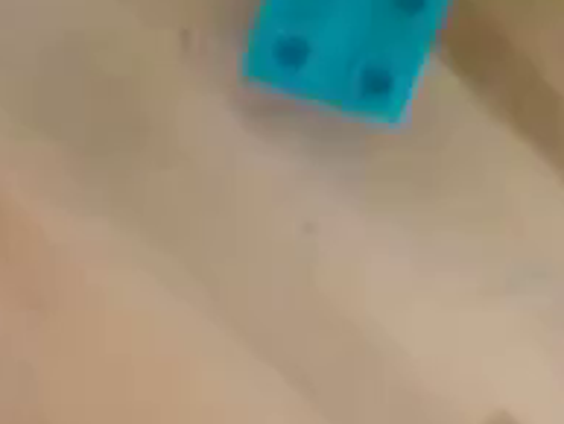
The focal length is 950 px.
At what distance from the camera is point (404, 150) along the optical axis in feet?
0.663

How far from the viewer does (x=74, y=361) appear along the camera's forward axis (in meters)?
0.221

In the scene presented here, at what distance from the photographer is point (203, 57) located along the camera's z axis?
7.73 inches

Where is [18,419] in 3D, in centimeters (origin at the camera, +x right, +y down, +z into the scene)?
(-6.3, 5.0, 22.6)

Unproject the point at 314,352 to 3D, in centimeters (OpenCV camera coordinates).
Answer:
(0.7, 3.2, 21.8)

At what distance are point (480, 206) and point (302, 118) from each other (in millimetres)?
42

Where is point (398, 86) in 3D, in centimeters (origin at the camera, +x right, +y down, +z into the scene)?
(2.1, -2.3, 17.5)

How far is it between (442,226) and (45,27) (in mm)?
94

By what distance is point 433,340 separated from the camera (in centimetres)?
21.7

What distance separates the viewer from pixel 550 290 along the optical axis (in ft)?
0.695

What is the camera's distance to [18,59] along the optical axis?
0.648 ft

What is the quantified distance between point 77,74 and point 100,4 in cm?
1.6

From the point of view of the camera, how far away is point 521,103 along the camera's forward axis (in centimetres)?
19.8

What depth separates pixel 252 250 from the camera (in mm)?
210

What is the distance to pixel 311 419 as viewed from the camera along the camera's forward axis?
0.224 meters
